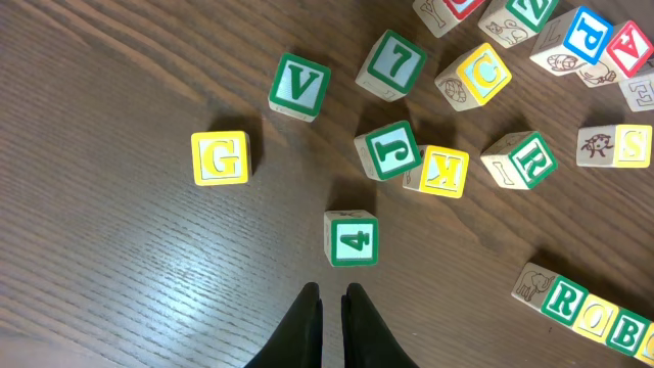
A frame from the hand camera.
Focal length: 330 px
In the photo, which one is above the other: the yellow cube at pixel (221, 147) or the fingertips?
The yellow cube at pixel (221, 147) appears above the fingertips in the photo.

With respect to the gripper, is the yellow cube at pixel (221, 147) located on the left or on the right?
The yellow cube at pixel (221, 147) lies to the gripper's left.

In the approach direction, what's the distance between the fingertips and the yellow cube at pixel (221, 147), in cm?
For the fingertips to be even with the yellow cube at pixel (221, 147), the arm must advance 10.8 cm.

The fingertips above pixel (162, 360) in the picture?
Yes.

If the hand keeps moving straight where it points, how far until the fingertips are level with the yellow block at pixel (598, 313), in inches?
The gripper's remaining advance to be level with the yellow block at pixel (598, 313) is 4.1 in.

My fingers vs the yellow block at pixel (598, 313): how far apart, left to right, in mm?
Lining my fingers up with the yellow block at pixel (598, 313) takes a sideways move of 197 mm right.

